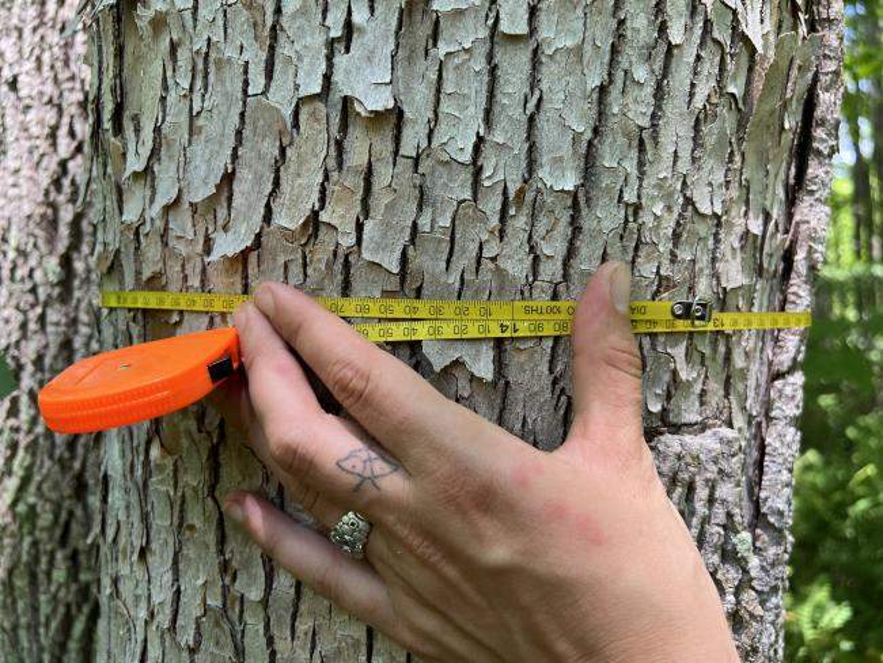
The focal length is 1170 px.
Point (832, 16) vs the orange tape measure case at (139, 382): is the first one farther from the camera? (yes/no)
Yes.

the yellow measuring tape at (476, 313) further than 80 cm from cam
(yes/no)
No.

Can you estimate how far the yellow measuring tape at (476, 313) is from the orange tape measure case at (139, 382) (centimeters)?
11.4 cm.

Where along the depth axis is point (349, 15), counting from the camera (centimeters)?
38.5 cm.

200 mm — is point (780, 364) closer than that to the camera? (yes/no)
No.

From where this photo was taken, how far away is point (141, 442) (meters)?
0.442 m.

